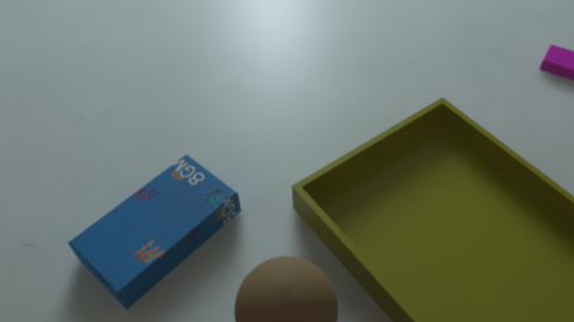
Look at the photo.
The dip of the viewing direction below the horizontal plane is 50 deg.
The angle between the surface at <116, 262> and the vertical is 90 deg.
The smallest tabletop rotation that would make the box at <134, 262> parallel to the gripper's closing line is 48 deg.
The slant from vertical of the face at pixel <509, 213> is 90 deg.
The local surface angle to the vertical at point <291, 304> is 68 deg.
